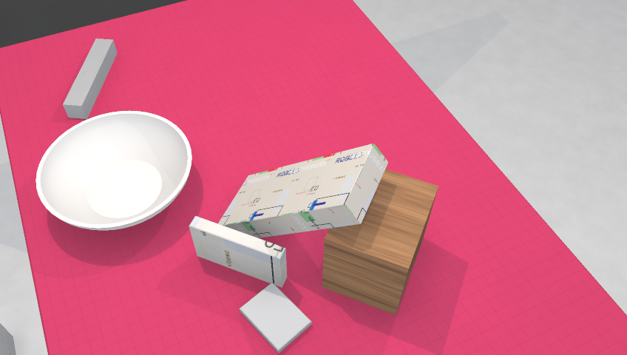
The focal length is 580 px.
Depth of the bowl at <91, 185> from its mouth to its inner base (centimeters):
3.9 centimeters
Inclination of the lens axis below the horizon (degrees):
52°
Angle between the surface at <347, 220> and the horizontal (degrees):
90°
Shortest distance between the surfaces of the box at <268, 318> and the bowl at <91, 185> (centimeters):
12.4 centimeters
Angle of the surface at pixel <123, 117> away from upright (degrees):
23°
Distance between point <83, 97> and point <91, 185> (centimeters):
12.6 centimeters
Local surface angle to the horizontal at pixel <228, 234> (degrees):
0°
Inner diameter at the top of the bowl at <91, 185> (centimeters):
14.8 centimeters
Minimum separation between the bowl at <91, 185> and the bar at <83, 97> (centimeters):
5.4 centimeters
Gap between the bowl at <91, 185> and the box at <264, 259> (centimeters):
3.8 centimeters
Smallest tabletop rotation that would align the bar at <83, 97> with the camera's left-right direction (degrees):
85°
